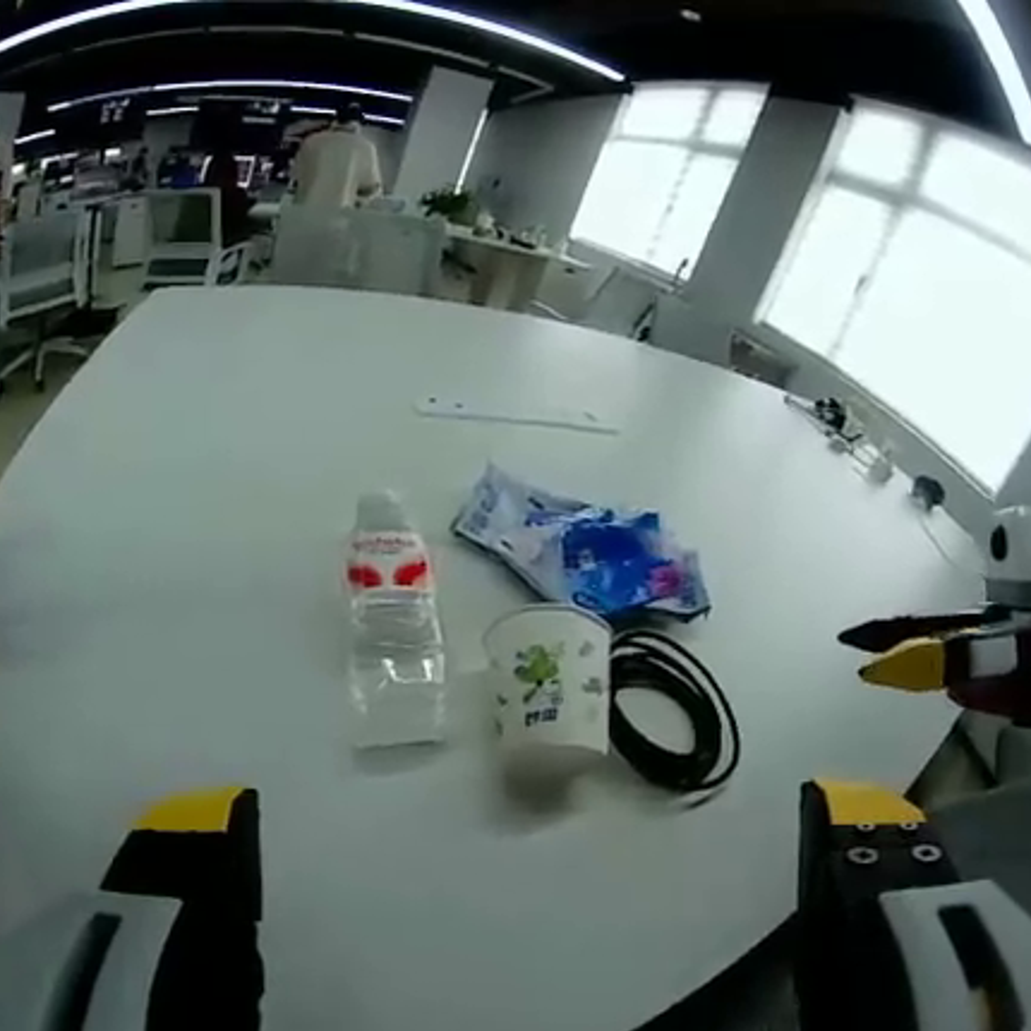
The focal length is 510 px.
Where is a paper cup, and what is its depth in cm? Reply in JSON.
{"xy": [550, 682], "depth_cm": 24.5}
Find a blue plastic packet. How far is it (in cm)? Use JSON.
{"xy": [583, 552], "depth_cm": 37.4}
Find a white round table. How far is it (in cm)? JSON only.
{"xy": [181, 480], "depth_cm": 33.9}
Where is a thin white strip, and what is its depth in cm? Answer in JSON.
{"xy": [516, 413], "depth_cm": 61.4}
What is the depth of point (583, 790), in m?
0.264
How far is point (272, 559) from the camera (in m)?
0.314
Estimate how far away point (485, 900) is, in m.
0.201
